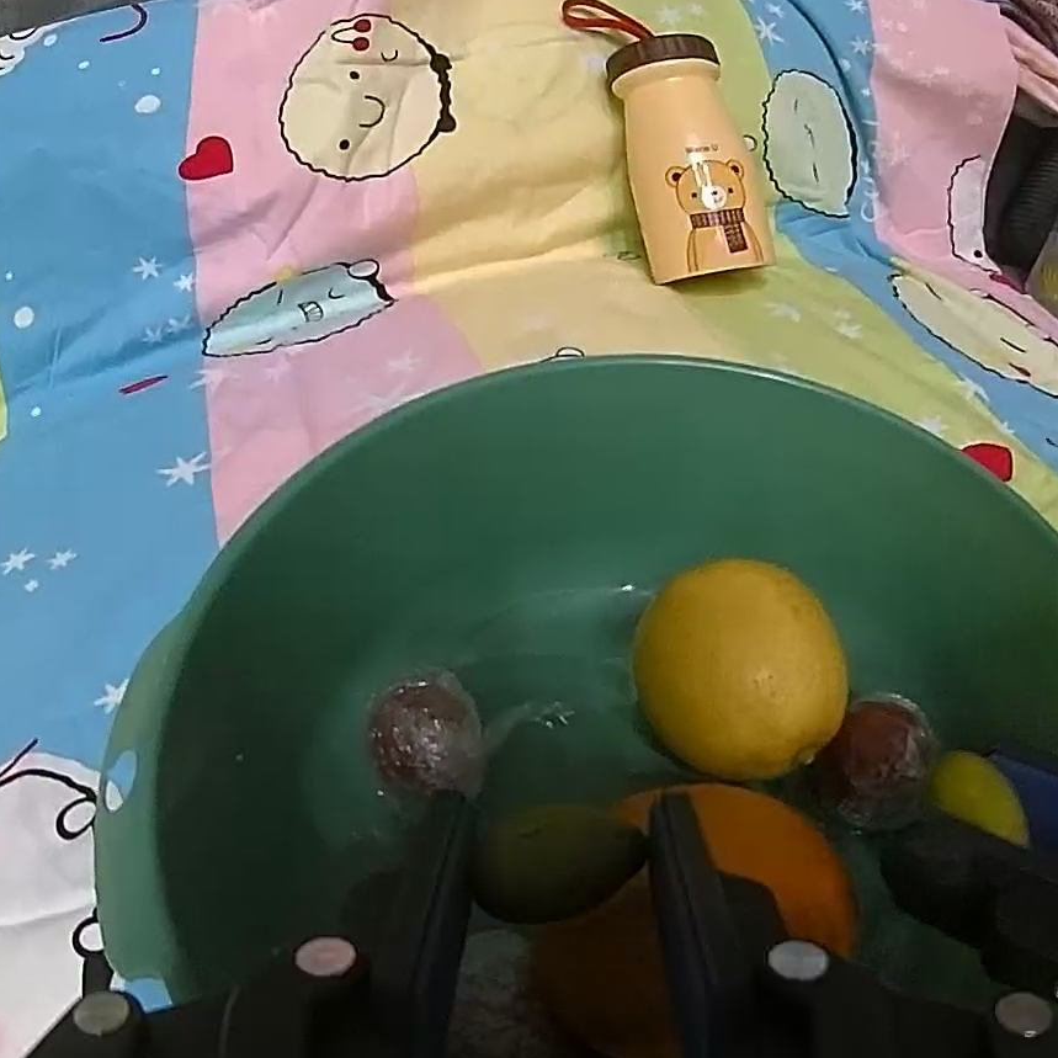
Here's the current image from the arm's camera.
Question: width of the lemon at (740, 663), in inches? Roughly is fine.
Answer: I'd estimate 2 inches.

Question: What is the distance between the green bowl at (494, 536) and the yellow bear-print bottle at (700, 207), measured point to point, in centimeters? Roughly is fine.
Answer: Just about 25 centimeters.

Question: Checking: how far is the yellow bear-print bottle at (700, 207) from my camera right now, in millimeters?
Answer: It's 335 millimeters away.

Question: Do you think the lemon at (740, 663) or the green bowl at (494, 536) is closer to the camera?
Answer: The lemon is closer.

